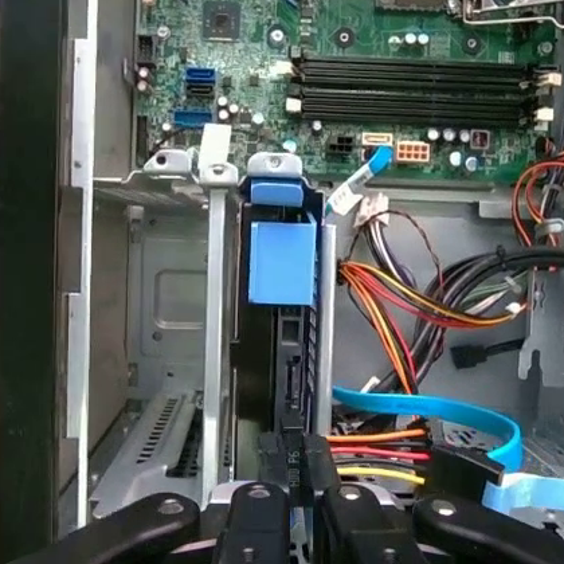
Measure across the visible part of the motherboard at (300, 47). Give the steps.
Physical span ≈ 24.3 cm
Opposite edges: (138, 44), (552, 53)
Span in the image = √((552 − 138)² + (53 − 44)²) = 414 px
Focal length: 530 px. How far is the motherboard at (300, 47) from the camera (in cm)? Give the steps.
Depth = focal length × physical span / span in the image = 530 × 24.3 / 414 = 31.1 cm
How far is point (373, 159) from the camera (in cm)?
26.2
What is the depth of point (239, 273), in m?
0.176
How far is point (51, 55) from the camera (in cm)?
15.3
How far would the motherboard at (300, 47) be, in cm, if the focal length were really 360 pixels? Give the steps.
Depth = focal length × physical span / span in the image = 360 × 24.3 / 414 = 21.1 cm
